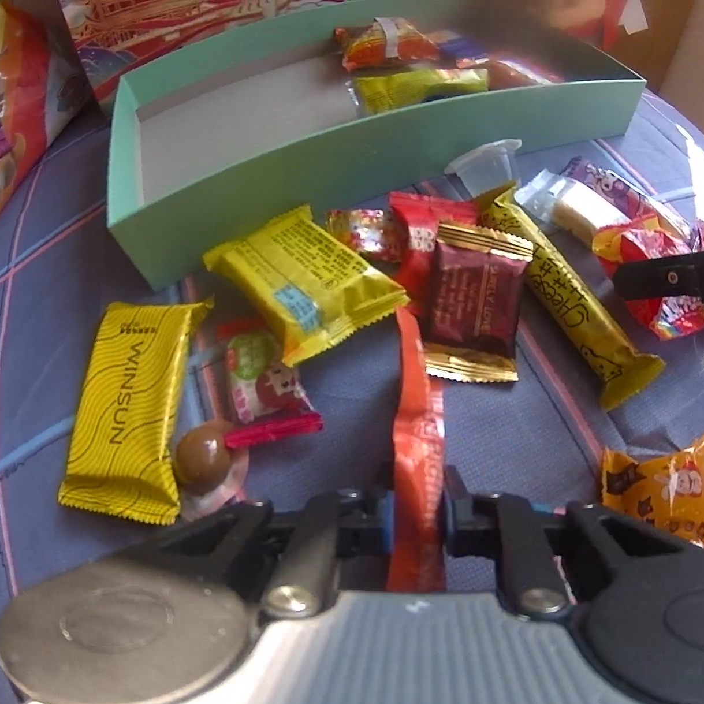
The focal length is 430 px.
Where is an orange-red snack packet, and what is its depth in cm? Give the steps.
Position in the image: (418, 438)
Edges: (392, 449), (444, 450)
Apparent size = sqrt((444 - 392)^2 + (450 - 449)^2) = 52 px
Real size ≈ 1.6 cm
Distance from the camera = focal length * real size / apparent size = 430 * 1.6 / 52 = 13.2 cm
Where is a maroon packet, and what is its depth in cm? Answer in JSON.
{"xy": [478, 301], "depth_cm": 19.5}
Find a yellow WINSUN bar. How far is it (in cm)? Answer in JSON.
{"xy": [127, 404], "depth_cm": 16.3}
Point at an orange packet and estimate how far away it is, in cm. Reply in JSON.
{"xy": [677, 485], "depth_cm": 14.4}
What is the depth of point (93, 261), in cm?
22.0
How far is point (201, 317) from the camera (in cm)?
19.3
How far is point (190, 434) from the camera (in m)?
0.167
